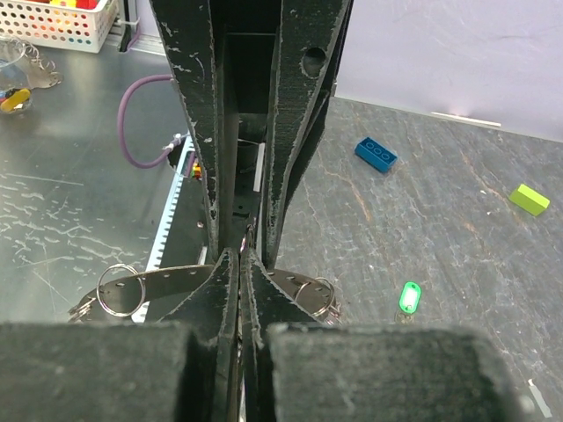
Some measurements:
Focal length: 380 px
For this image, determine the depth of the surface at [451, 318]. roughly 20.3 inches
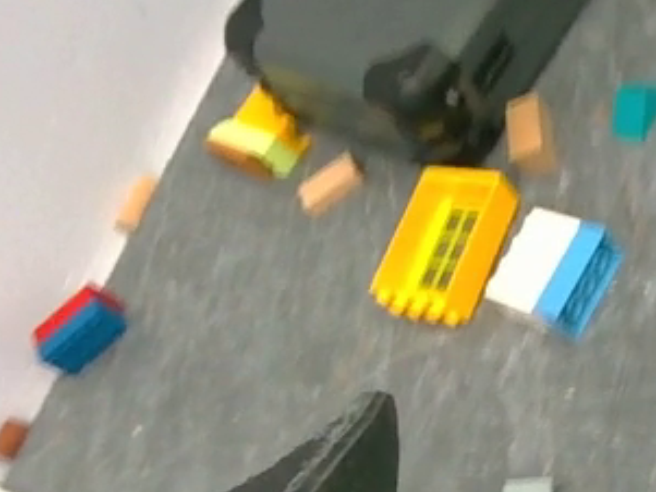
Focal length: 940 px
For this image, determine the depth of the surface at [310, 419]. roughly 26.0 inches
